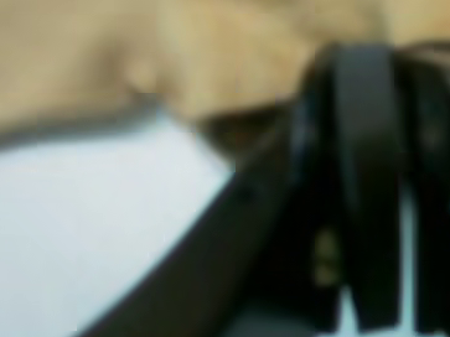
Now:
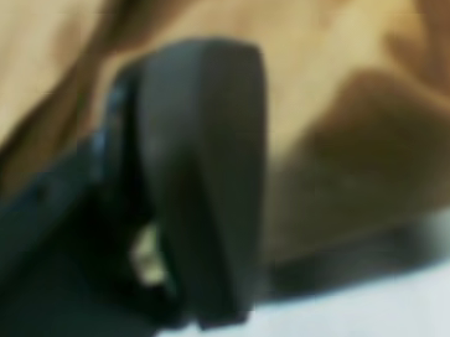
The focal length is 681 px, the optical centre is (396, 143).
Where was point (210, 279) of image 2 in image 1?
on the gripper
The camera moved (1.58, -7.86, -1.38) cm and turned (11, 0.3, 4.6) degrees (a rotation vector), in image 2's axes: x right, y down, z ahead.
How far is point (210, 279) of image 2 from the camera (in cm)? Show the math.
Match in image 1: it moves with the camera, so can't triangulate
Estimated depth ≈ 8.8 cm
